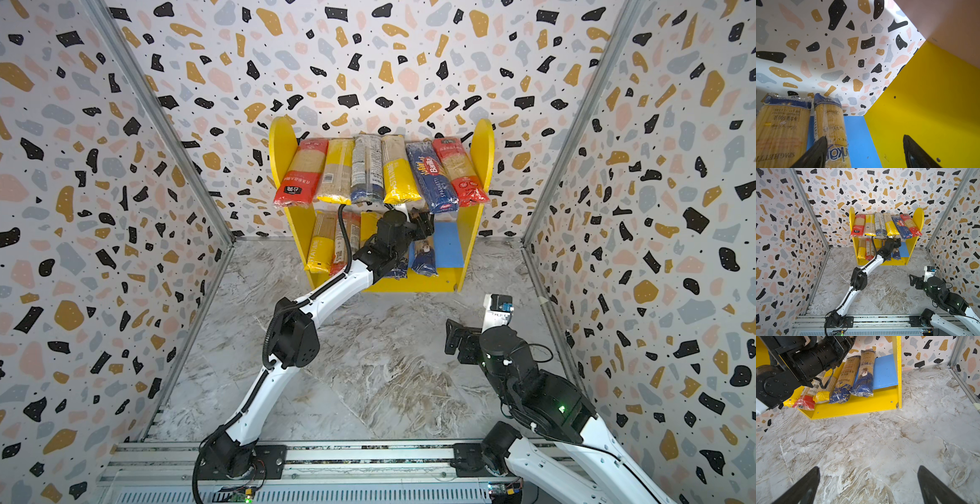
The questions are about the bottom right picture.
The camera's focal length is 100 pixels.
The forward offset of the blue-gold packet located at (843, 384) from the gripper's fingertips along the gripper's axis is thirty-two centimetres.
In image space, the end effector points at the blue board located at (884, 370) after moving up.
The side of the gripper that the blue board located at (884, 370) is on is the right.
